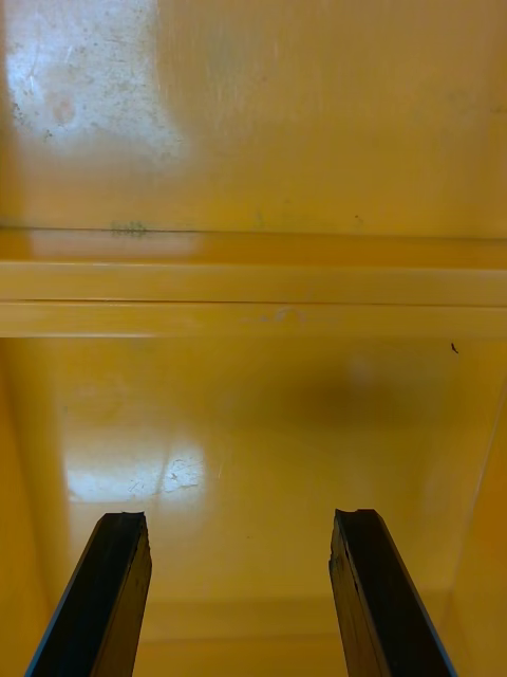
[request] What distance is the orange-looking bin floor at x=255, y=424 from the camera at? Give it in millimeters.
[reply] 256
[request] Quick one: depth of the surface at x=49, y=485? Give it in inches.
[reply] 10.4
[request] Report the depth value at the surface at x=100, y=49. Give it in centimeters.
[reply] 18.7
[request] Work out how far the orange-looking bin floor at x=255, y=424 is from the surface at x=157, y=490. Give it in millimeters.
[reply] 78
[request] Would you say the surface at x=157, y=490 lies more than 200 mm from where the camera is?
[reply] Yes.
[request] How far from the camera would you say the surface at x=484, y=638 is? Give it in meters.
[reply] 0.284
